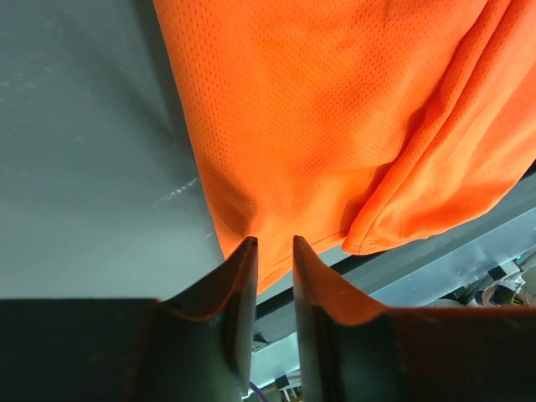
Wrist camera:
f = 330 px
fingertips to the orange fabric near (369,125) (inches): 2.6
